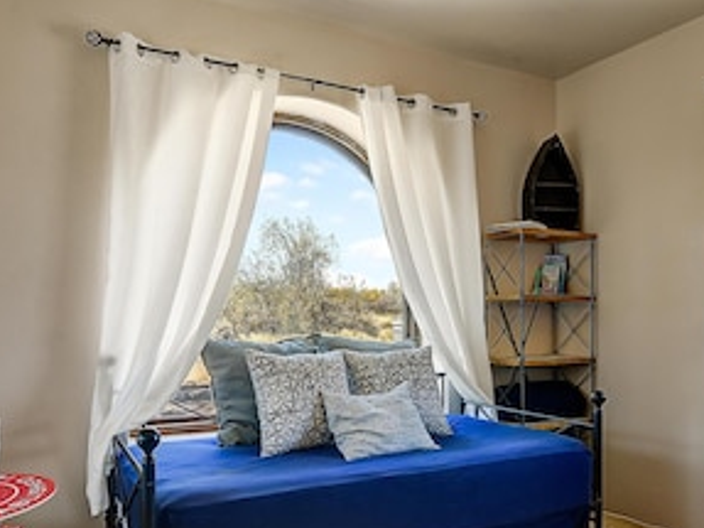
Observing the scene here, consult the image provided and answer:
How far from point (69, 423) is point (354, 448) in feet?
3.93

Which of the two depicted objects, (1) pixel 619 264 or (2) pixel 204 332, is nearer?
(2) pixel 204 332

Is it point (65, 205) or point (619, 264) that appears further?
point (619, 264)

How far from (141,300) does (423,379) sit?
4.26 ft

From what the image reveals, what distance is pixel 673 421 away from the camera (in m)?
3.07

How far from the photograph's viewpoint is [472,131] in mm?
3499

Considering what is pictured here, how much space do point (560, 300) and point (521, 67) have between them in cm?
139

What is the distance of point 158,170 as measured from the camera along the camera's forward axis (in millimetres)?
2694

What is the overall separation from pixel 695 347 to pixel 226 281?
228 centimetres

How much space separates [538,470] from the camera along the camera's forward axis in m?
2.42

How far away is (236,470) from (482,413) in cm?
165

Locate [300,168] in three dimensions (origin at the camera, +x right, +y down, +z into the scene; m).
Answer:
(-0.27, -0.49, 3.37)

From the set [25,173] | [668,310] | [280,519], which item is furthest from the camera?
[668,310]

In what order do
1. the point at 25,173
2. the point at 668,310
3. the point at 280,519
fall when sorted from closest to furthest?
the point at 280,519 < the point at 25,173 < the point at 668,310

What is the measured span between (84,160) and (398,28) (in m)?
1.66

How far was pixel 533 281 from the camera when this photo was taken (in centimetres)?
371

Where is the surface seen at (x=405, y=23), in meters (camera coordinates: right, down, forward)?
(0.27, -1.18, 3.22)

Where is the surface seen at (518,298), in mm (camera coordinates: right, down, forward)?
(952, 212, 3511)

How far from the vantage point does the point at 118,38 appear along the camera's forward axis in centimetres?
276

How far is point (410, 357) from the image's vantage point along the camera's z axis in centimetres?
292

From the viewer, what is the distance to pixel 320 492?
2.03 m

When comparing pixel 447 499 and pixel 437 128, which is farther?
pixel 437 128

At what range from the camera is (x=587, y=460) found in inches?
99.9
